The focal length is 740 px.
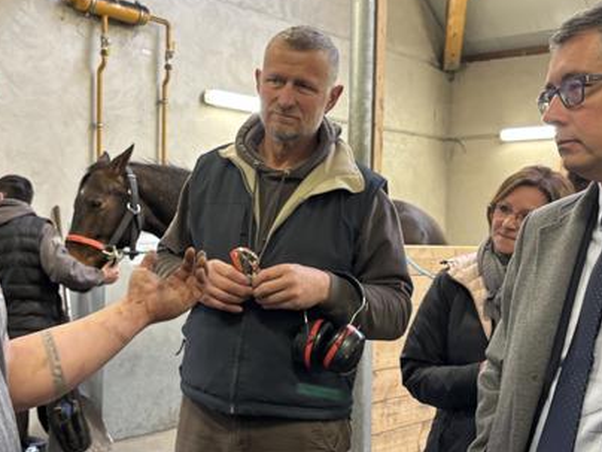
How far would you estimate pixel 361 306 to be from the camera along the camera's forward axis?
1927mm

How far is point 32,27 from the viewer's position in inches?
235

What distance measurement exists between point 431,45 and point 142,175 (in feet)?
26.2

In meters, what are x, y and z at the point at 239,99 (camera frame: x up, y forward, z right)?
(1.26, 7.39, -0.62)

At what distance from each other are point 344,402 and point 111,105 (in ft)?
16.7

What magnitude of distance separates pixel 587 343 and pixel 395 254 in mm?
752

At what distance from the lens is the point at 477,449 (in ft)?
5.38

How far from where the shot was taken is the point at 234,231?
203 cm

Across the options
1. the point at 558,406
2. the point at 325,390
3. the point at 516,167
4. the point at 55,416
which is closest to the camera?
the point at 558,406

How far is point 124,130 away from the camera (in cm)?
659

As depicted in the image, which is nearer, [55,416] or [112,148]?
[55,416]

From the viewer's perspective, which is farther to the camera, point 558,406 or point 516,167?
point 516,167

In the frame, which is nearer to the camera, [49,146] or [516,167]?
[49,146]

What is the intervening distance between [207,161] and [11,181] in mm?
2082

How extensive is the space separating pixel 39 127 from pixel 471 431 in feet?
16.1

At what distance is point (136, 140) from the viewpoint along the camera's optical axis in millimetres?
6670

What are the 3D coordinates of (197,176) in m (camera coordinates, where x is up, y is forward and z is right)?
(0.14, 2.16, -0.30)

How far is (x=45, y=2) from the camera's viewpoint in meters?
6.06

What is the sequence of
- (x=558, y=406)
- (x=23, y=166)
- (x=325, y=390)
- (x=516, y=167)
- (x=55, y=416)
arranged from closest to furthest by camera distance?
1. (x=558, y=406)
2. (x=325, y=390)
3. (x=55, y=416)
4. (x=23, y=166)
5. (x=516, y=167)

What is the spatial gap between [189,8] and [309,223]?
5762 mm

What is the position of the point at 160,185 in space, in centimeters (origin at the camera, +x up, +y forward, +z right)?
(22, 401, -77)

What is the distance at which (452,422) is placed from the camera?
210 cm

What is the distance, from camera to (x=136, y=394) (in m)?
5.70
